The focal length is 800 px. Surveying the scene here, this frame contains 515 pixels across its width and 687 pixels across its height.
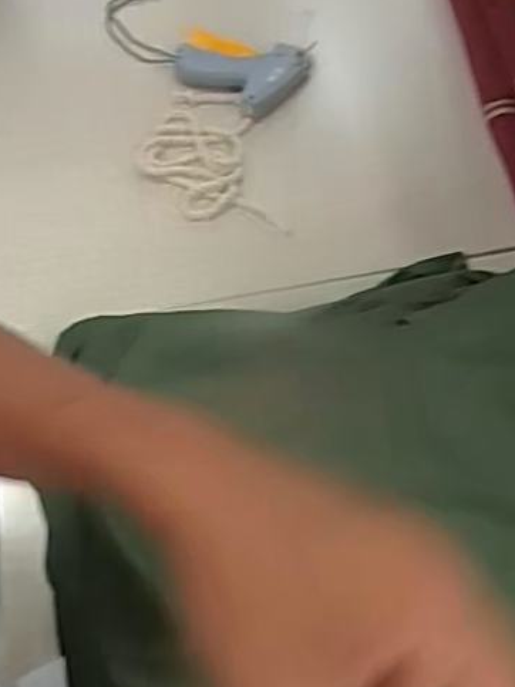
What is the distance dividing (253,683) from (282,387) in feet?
0.853

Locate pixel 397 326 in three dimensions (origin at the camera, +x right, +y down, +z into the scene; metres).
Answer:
(0.090, -0.011, 0.518)

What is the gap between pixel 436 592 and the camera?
0.246 m

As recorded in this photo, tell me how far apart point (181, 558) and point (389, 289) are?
0.365 m

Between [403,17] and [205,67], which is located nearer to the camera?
[205,67]

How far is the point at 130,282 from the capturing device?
2.416 ft

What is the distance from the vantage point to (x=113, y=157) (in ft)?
2.320

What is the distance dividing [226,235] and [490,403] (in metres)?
0.281

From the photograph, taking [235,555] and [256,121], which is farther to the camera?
[256,121]

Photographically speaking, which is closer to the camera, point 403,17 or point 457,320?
point 457,320

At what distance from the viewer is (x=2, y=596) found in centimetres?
73.0

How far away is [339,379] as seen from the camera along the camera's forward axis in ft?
1.625

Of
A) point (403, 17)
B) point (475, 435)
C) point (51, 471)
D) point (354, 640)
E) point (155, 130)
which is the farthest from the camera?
point (403, 17)

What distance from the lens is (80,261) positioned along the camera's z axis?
2.405ft

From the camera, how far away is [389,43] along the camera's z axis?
1.480 m

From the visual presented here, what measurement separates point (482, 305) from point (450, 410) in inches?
3.16

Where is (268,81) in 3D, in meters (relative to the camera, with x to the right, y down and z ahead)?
(0.010, -0.246, 0.738)

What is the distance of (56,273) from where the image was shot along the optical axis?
744 mm

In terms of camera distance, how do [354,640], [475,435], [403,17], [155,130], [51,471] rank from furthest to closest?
[403,17] > [155,130] > [475,435] > [51,471] > [354,640]

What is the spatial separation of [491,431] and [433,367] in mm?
51

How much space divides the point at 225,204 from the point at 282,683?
0.491 m

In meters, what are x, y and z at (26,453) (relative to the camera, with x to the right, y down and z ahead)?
(-0.080, 0.038, 0.278)

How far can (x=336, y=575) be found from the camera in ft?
0.803
